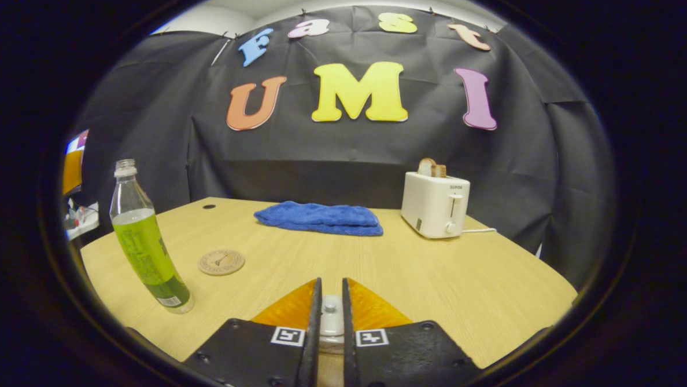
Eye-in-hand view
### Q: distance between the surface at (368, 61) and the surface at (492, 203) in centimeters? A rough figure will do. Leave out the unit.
81

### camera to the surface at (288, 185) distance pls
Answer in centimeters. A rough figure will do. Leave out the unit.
70

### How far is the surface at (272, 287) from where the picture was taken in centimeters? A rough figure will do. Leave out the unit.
22

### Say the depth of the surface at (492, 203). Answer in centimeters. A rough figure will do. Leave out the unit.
55

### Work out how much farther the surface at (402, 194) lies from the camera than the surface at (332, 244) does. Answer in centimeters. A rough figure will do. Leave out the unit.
25

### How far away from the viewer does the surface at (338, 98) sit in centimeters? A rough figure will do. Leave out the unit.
62

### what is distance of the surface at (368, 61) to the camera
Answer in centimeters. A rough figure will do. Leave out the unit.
55

